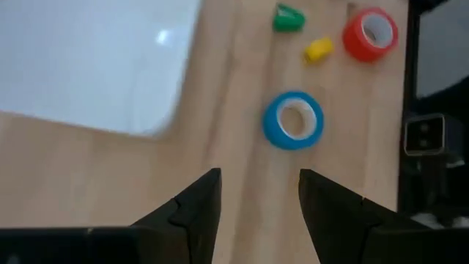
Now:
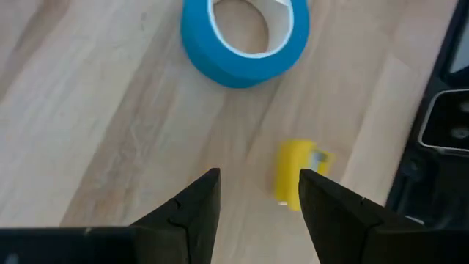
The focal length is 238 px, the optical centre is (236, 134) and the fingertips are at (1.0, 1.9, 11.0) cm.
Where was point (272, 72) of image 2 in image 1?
[311, 144]
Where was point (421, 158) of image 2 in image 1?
[411, 162]
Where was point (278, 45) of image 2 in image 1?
[310, 130]
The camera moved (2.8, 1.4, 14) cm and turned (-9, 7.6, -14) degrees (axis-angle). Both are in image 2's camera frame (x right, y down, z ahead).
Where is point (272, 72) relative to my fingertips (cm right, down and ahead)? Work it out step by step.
In image 1: (311, 144)
Lens distortion: small
With the camera's turn undone = (311, 144) rotated by (9, -7.6, 14) degrees = (278, 121)
Disparity in y = 121 - 72 = 49 px
Pixels from centre = 121 - 134 = -13 px
Depth = (focal length * move down - pixels from centre * move ahead) / disparity = (238 * 1.4 - (-13) * 14) / 49 = (333.2 - (-182)) / 49 = 515.2 / 49 = 10.5 cm
Right of the camera = (x - centre x) * depth / focal length = (272 - 236) * 10.5 / 238 = 1.6 cm
Down from the camera = (y - centre y) * depth / focal length = (72 - 134) * 10.5 / 238 = -2.7 cm
From the fingertips = (right, down, depth) - fingertips = (1.6, -2.7, 10.5) - (1.0, 1.9, 11.0) = (0.6, -4.6, -0.5) cm
Between the fingers? no
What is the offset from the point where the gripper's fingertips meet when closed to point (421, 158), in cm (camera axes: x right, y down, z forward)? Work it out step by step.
In image 1: (411, 162)
Lens distortion: small
With the camera's turn undone = (411, 162) rotated by (9, -7.6, 14) degrees = (358, 158)
Disparity in x = 358 - 421 = -63 px
Pixels from centre = 358 - 236 = 122 px
Depth = (focal length * move right - pixels from centre * move ahead) / disparity = (238 * 2.8 - 122 * 14) / (-63) = (666.4 - 1708) / (-63) = -1041.6 / (-63) = 16.5 cm
Right of the camera ≈ 13.0 cm
Down from the camera ≈ 1.7 cm
From the fingertips = (right, down, depth) - fingertips = (13.0, 1.7, 16.5) - (1.0, 1.9, 11.0) = (12.0, -0.2, 5.5) cm
Between the fingers? no
